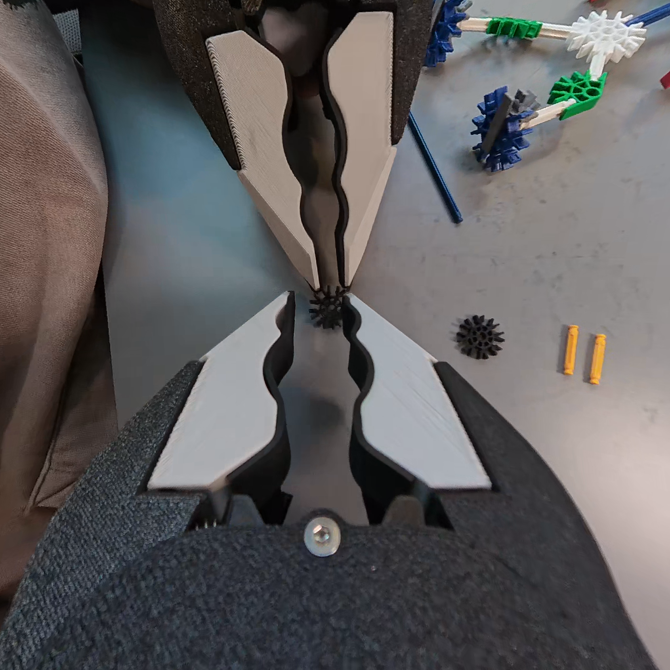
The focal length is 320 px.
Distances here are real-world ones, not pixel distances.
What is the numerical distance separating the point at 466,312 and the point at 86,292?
0.200 metres

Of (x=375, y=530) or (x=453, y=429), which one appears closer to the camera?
(x=375, y=530)

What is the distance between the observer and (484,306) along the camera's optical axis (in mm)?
173

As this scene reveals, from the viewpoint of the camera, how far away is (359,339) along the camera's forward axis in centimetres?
10.6

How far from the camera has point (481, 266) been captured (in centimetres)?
17.7

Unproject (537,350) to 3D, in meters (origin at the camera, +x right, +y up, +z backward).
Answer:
(0.103, -0.007, -0.168)

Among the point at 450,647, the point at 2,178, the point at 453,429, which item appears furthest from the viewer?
the point at 2,178

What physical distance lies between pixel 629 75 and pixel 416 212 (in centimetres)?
15.9

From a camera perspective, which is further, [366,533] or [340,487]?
[340,487]

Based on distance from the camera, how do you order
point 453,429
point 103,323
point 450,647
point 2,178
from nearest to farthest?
point 450,647, point 453,429, point 2,178, point 103,323

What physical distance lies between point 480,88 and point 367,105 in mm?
125

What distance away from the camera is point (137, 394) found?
16.3 cm

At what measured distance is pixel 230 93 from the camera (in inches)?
4.44

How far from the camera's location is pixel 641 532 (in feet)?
0.503

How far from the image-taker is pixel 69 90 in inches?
6.60

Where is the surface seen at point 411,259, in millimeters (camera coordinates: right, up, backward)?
(42, 42, -177)

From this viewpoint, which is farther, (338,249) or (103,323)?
(103,323)

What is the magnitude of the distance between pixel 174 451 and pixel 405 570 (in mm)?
50

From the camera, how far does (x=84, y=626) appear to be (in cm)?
4.2

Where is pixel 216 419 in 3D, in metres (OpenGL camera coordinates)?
(-0.029, -0.020, -0.076)

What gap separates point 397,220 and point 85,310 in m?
0.176

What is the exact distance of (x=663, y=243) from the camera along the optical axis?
0.587 ft

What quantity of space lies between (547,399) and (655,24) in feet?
0.811
